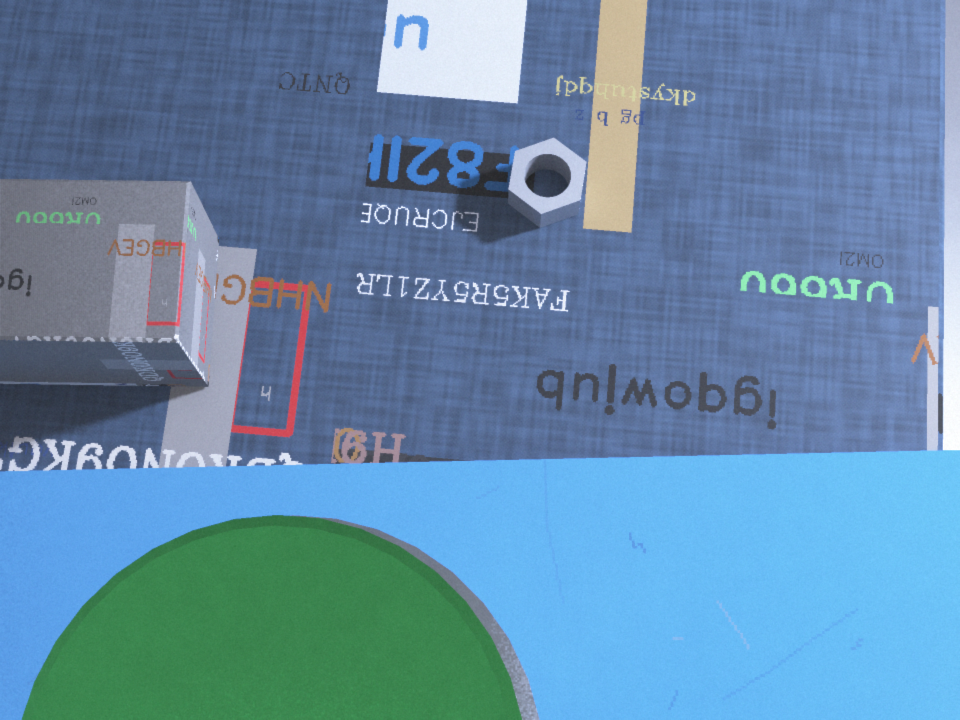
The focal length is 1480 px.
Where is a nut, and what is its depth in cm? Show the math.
Location: (550, 160)
Opposite edges: (539, 226), (553, 138)
Apparent size = sqrt((553 - 539)**2 + (226 - 138)**2) = 89 px
Actual size ~ 2.4 cm
Depth = focal length * actual size / apparent size = 1480 * 2.4 / 89 = 39.9 cm
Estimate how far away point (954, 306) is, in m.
1.342
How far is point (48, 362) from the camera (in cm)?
36.8
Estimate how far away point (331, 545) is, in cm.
22.1
